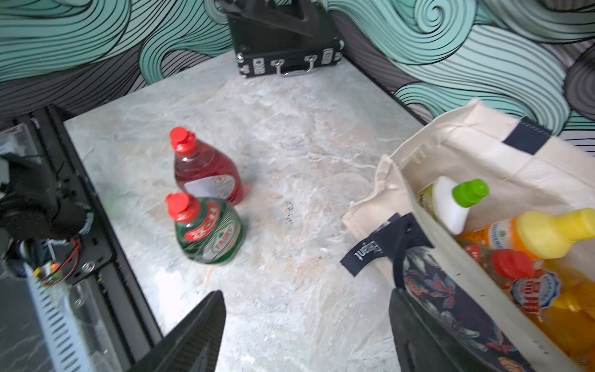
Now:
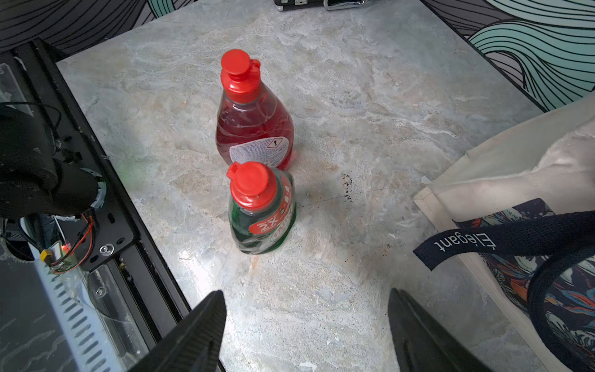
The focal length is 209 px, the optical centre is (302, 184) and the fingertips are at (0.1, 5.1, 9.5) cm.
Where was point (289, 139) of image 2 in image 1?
[234, 176]
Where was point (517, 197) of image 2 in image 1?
[389, 212]
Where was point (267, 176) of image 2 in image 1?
[188, 199]
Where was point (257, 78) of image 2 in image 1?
[194, 142]
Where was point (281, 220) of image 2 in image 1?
[210, 231]
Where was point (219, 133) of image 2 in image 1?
[176, 174]
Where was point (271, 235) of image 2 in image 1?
[209, 245]
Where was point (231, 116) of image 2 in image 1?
[181, 163]
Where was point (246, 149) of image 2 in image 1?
[197, 184]
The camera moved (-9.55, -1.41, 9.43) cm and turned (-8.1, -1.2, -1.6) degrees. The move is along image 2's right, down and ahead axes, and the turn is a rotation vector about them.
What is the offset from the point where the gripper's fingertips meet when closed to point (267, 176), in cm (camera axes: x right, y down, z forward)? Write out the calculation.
In image 1: (188, 199)
Lens distortion: small
Without the rotation = (188, 199) rotated by (8.1, 1.2, 1.6) degrees = (194, 166)
Shift in x = 194 - 267 = -73 px
Pixels from centre = 194 - 302 = -108 px
Depth = (focal length * move right - pixels from centre * move ahead) / shift = (209 * (-9.55) - (-108) * 9.43) / (-73) = (-1995.95 - (-1018.44)) / (-73) = -977.51 / (-73) = 13.4 cm
Right of the camera = (x - centre x) * depth / focal length = (267 - 302) * 13.4 / 209 = -2.2 cm
Down from the camera = (y - centre y) * depth / focal length = (176 - 184) * 13.4 / 209 = -0.5 cm
Offset = (right, down, depth) - fingertips = (-2.2, -0.5, 13.4) - (0.1, 5.1, 9.5) = (-2.3, -5.6, 3.9) cm
If I closed now, would that point be between the fingertips? no
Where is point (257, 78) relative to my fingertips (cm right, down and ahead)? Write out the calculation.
In image 1: (194, 142)
Lens distortion: small
Without the rotation = (194, 142) rotated by (8.1, 1.2, 1.6) degrees = (197, 108)
Shift in x = 197 - 257 = -60 px
Pixels from centre = 197 - 302 = -105 px
Depth = (focal length * move right - pixels from centre * move ahead) / shift = (209 * (-9.55) - (-105) * 9.43) / (-60) = (-1995.95 - (-990.15)) / (-60) = -1005.8 / (-60) = 16.8 cm
Right of the camera: about -3.6 cm
Down from the camera: about -7.9 cm
Offset = (right, down, depth) - fingertips = (-3.6, -7.9, 16.8) - (0.1, 5.1, 9.5) = (-3.7, -13.0, 7.3) cm
If I closed now, would that point be between the fingertips? no
